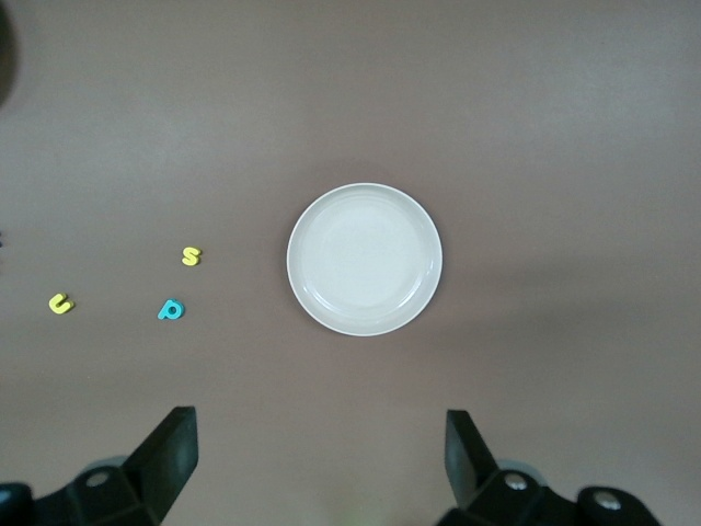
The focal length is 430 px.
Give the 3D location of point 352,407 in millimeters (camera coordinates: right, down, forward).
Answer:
(-2, 202, 600)

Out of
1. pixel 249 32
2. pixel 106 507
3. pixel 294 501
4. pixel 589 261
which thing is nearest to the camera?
pixel 106 507

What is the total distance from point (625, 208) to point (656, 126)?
0.109 meters

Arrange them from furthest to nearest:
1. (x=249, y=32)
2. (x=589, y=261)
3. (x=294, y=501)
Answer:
(x=294, y=501) → (x=589, y=261) → (x=249, y=32)

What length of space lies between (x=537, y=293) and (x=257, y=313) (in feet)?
1.250

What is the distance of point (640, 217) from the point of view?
0.561 meters

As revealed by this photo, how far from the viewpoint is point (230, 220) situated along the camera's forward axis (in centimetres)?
55.3

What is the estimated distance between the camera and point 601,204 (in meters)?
0.557

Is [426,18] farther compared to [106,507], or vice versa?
[426,18]

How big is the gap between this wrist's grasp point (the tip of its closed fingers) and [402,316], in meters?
0.407

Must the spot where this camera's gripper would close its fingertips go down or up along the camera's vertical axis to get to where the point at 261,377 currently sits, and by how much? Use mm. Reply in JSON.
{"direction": "down", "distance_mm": 98}

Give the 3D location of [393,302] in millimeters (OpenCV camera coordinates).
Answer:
(54, 51, 569)

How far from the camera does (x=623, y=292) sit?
0.578m

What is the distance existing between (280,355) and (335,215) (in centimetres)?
20.8

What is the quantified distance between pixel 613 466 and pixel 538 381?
0.599 feet

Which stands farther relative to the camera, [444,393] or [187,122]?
[444,393]

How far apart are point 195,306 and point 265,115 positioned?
0.878ft

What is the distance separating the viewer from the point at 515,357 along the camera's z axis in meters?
0.591

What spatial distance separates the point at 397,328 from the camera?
0.561 m

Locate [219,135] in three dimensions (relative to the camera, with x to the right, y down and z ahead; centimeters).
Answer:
(-16.9, -16.4, 53.4)

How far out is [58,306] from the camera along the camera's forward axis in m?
0.561

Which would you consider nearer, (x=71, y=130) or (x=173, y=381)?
(x=71, y=130)

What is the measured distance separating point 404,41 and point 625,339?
50.1 centimetres

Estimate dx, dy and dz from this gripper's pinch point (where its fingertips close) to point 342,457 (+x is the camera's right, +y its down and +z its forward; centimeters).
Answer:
(-0.5, 22.0, 45.0)

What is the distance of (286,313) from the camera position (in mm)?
576

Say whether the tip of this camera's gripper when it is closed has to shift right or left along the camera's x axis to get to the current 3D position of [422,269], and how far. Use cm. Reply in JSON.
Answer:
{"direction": "right", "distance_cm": 10.1}

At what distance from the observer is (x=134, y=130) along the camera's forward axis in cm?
53.2
